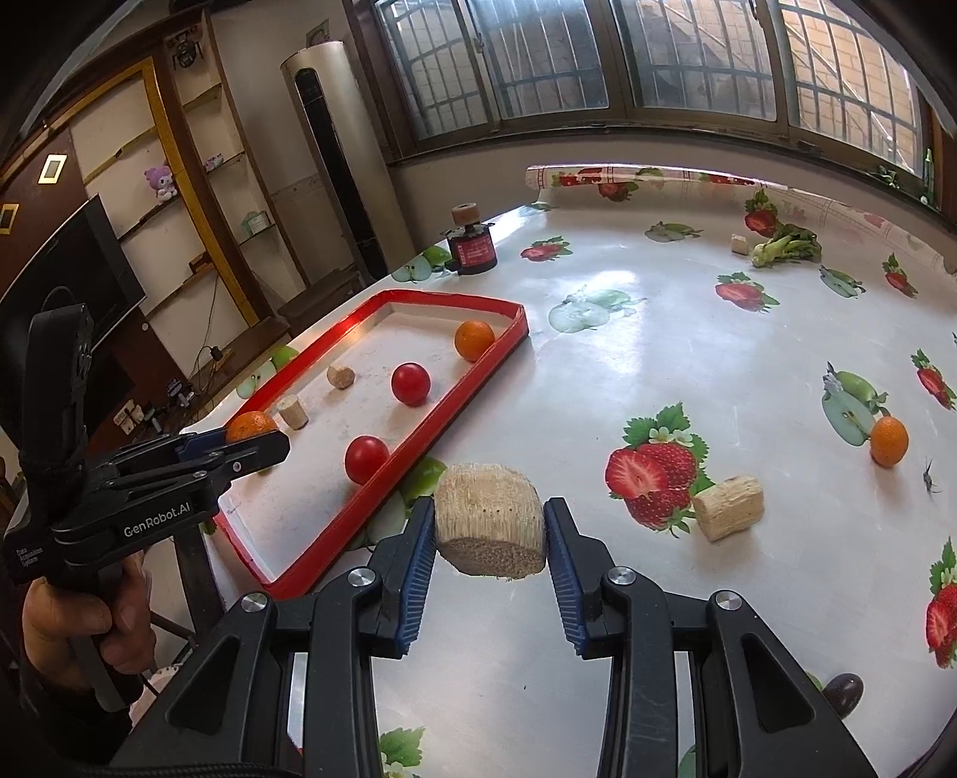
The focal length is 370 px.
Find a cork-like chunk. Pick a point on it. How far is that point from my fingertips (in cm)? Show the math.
Where the fingertips would meet: at (491, 513), depth ~ 12.9 cm
Cork-like chunk: at (489, 519), depth ~ 10.1 cm
Ahead = object depth - fingertip depth = 10.1 - 12.9 = -2.8 cm
Right of the fingertips ~ -0.1 cm
Down from the fingertips ~ -0.6 cm
Distance = sqrt(ahead**2 + right**2 + down**2) = sqrt((-2.8)**2 + (-0.1)**2 + (-0.6)**2) = 2.9 cm
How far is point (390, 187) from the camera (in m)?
1.740
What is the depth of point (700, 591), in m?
0.150
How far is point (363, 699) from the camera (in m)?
0.046
